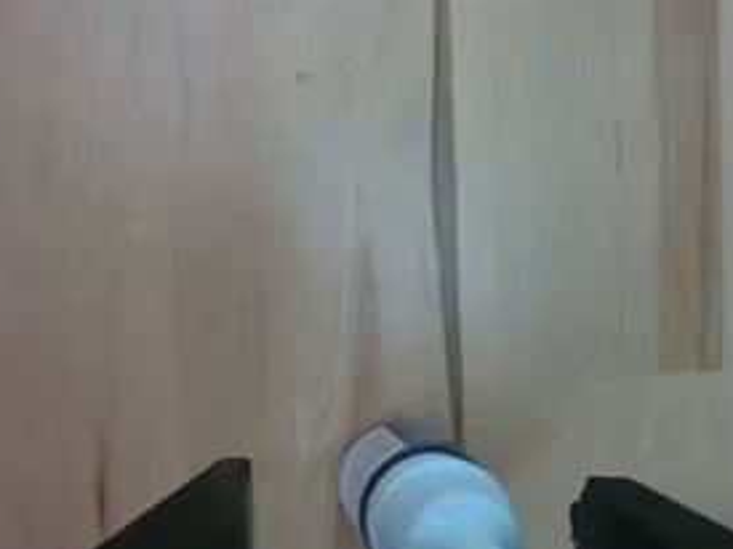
point (81, 350) further than 2 inches from cam
Answer yes or no.
Yes.

Say how far point (329, 129) is from point (81, 350). Use a full sentence.
The estimated distance from point (81, 350) to point (329, 129) is 2.0 inches.

depth from camera for point (393, 123)
Use a full sentence.
From where the picture was taken, point (393, 123) is about 5.3 inches away.

Determine whether point (329, 129) is positioned at a distance of less than 8.3 inches from the camera. Answer yes or no.
Yes.

What is the depth value of point (1, 91)? Use a full sentence.
Seen from the camera, point (1, 91) lies at a depth of 5.0 inches.

Find the distance between point (510, 430) and the camera. Use a full sentence.
From the viewpoint of this photo, point (510, 430) is 5.4 inches away.

